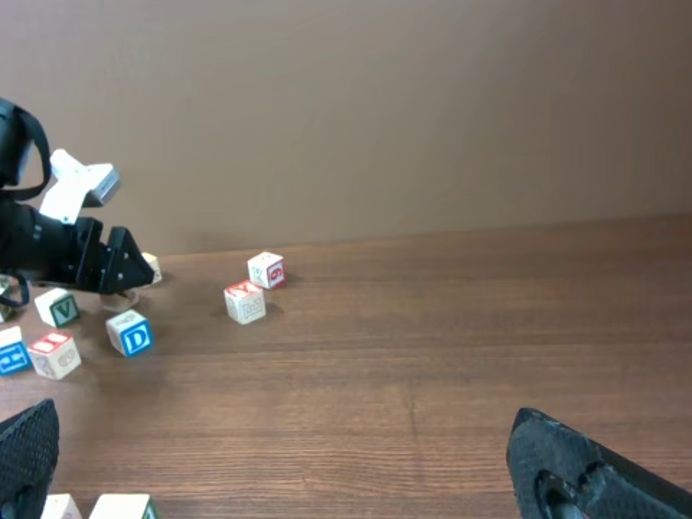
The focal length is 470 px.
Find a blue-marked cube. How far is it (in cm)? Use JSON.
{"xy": [10, 361], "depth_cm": 43.4}
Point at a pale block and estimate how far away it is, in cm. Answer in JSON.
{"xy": [245, 300], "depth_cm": 46.4}
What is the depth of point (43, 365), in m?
0.419
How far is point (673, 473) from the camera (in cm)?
27.3
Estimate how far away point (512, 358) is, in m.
0.379
